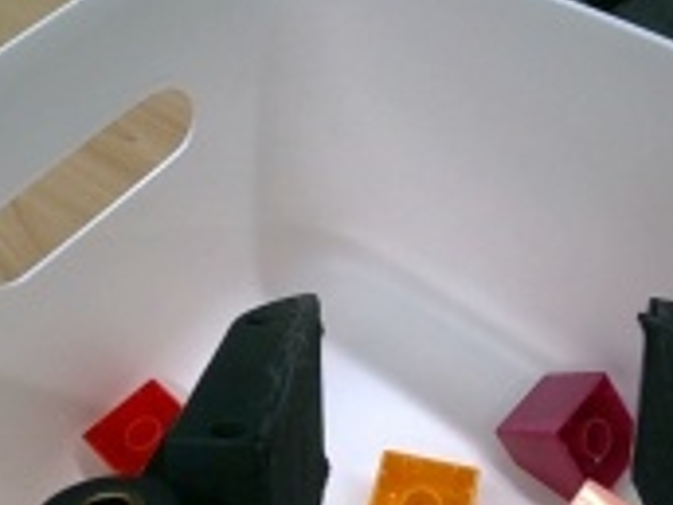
Would the spot at [279, 138] be more than 30 in from the camera in this shot?

No.

Tell me the distance between the camera and the spot at [134, 13]. Give it in inches. Round it.

About 10 in.

between the spot at [107, 45] and the spot at [221, 229] which is further from camera

That would be the spot at [221, 229].

Find the distance between the spot at [471, 275] and the spot at [134, 13]. Give it in inches. Round it.

About 6 in.

Where along the depth axis is the spot at [84, 29], counting from the camera? Give it in inches. Round it.

The spot at [84, 29] sits about 9 in away.

